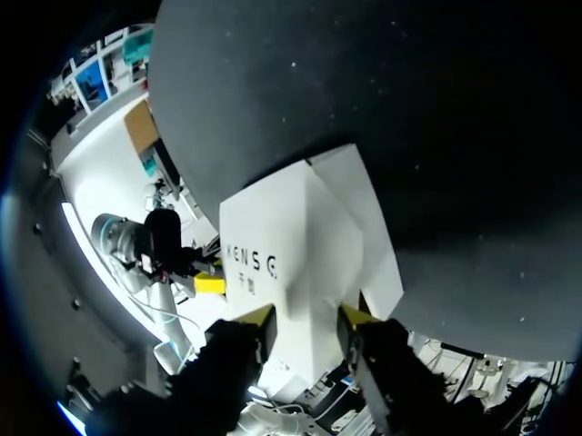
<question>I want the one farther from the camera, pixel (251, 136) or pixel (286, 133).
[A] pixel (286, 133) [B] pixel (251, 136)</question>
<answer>B</answer>
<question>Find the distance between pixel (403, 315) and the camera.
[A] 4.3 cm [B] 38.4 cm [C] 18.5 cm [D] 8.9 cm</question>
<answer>C</answer>
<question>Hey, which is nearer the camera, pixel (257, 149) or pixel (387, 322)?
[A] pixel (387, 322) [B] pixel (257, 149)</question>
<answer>A</answer>
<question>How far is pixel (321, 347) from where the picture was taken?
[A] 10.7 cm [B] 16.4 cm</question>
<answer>A</answer>
